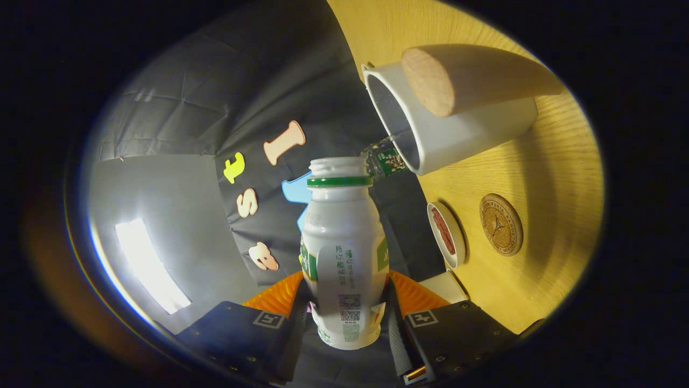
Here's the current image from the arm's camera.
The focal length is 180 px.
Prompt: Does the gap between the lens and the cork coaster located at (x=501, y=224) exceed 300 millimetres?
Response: No.

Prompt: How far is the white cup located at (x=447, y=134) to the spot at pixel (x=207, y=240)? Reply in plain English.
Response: The straight-line distance between the white cup located at (x=447, y=134) and the spot at pixel (x=207, y=240) is 1819 millimetres.

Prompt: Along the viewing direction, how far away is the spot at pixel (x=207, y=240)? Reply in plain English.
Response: Looking through the camera, the spot at pixel (x=207, y=240) is about 1188 millimetres away.

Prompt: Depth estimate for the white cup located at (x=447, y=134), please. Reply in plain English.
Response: The camera sees the white cup located at (x=447, y=134) at a depth of 77 millimetres.

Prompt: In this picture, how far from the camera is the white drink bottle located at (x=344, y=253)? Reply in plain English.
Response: The range from the camera to the white drink bottle located at (x=344, y=253) is 88 millimetres.

